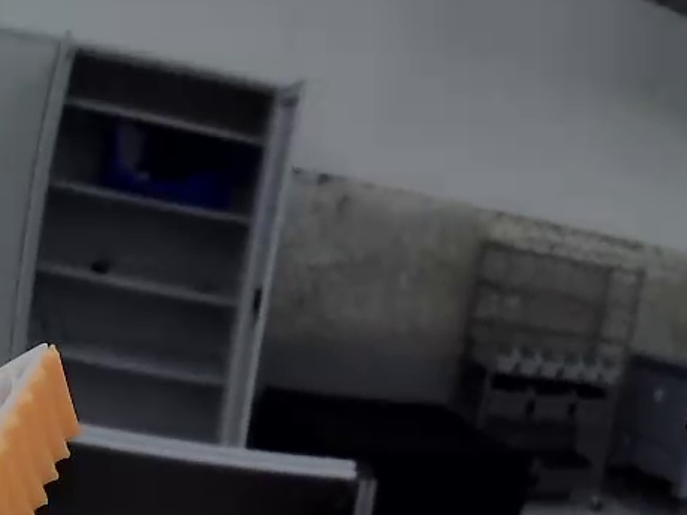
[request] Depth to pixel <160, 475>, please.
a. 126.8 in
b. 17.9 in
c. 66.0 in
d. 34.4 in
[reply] c
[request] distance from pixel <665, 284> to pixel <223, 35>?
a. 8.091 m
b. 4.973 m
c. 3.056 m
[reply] c
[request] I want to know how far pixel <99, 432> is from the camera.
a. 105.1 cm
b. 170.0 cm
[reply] b
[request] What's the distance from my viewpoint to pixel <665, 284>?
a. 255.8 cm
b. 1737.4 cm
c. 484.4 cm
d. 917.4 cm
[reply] c
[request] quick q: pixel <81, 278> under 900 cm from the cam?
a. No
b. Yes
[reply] b
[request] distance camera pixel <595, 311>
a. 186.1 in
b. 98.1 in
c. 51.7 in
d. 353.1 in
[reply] a
